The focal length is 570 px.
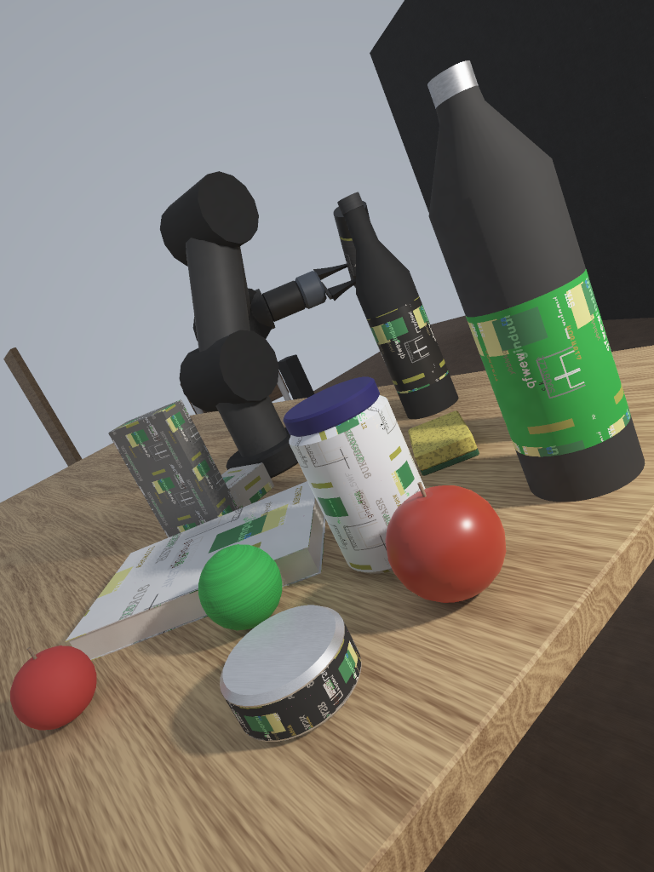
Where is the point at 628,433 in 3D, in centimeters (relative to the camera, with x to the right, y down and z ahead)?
(22.0, -0.2, 41.7)

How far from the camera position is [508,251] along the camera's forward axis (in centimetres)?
37.4

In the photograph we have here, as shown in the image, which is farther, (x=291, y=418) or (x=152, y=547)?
(x=152, y=547)

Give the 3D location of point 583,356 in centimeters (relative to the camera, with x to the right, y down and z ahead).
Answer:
(17.7, -5.5, 39.3)

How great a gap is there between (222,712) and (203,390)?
1.684 feet

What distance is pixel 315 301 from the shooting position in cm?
105.1

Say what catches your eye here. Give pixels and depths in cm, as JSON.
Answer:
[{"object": "jar", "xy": [354, 466], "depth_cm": 41.7}, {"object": "book", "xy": [179, 560], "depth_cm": 58.8}]

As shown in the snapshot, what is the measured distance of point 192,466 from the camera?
0.651 m

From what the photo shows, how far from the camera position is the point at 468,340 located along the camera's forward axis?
494.7 cm

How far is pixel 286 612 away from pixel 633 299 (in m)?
3.696

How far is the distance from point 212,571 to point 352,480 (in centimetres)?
12.9

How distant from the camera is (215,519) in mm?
663

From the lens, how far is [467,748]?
0.274 m

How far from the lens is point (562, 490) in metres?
0.429

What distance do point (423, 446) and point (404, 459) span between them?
168 millimetres

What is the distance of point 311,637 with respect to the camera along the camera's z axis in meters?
0.348

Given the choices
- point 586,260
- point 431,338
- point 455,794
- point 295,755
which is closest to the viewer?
point 455,794

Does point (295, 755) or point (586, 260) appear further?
point (586, 260)
